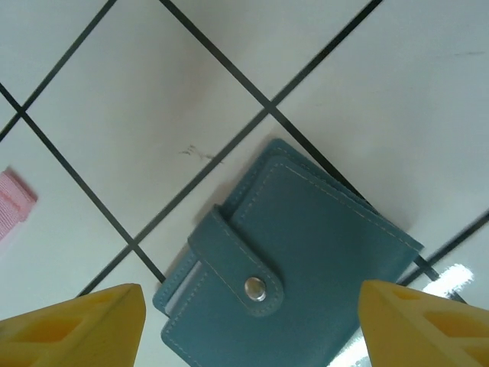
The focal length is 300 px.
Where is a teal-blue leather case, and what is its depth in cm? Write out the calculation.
Position in the image: (291, 229)
Edge pixels: (202, 221), (348, 339)
Size in pixels = sqrt((348 - 202)^2 + (339 - 221)^2) = 188 px
Real size ≈ 8.2 cm
Distance from the camera = focal length * real size / size in pixels = 300 * 8.2 / 188 = 13.1 cm
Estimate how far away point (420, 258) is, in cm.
13.2
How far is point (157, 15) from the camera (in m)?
0.15
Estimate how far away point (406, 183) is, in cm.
13.2
